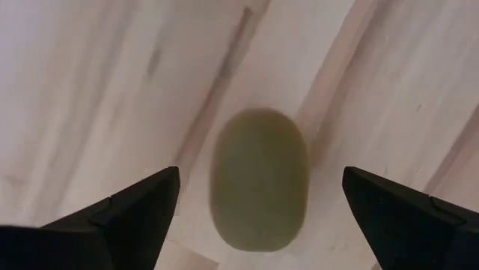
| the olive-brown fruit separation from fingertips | 0.4 centimeters |
